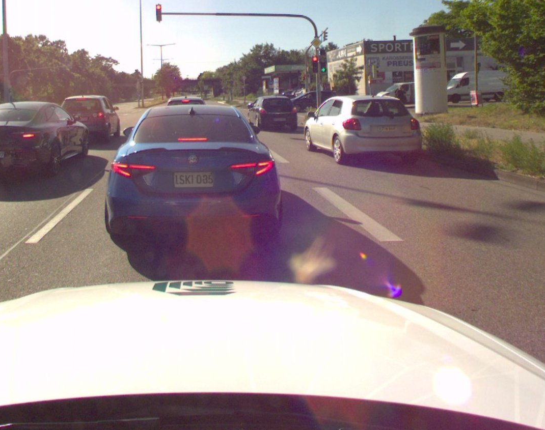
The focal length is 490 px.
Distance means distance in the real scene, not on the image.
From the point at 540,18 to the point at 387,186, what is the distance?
10.0 meters

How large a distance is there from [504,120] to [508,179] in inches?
340

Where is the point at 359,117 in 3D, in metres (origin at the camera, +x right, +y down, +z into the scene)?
(1.76, -2.03, 10.64)

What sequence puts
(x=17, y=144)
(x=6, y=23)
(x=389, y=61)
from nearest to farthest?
1. (x=17, y=144)
2. (x=6, y=23)
3. (x=389, y=61)

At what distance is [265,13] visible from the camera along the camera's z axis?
23.5 metres

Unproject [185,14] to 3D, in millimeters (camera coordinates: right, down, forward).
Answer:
(-4299, -9682, 22861)

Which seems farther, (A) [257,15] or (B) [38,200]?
(A) [257,15]

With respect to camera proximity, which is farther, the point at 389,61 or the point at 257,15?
the point at 389,61

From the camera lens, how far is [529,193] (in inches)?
328

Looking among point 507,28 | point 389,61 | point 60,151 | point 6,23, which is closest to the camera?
point 60,151

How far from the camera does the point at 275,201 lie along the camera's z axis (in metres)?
5.05

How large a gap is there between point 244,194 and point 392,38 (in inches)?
2183

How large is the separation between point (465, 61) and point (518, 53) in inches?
1699

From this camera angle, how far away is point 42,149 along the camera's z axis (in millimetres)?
8226

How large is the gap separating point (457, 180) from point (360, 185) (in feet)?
6.08

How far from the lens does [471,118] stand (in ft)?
61.7

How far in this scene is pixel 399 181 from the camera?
29.9ft

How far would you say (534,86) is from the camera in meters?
16.9

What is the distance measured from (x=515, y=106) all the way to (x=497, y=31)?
261cm

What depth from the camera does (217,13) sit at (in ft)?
75.7

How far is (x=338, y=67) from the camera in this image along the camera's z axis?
213 ft

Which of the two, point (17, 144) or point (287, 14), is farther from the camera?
point (287, 14)

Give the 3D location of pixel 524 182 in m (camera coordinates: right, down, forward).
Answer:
(4.00, -0.63, 9.03)
